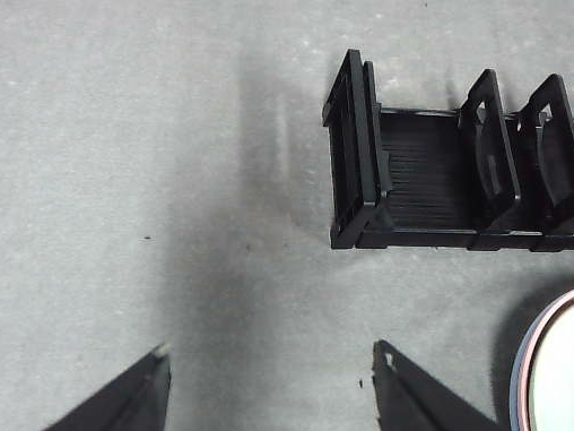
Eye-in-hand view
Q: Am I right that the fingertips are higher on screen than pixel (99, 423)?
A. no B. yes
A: B.
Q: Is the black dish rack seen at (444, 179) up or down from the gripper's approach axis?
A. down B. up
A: A.
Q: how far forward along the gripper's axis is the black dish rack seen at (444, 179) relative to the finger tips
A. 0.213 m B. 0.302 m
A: B.
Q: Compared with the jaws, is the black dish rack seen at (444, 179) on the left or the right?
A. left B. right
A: B.
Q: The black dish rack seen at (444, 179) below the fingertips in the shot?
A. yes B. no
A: B.
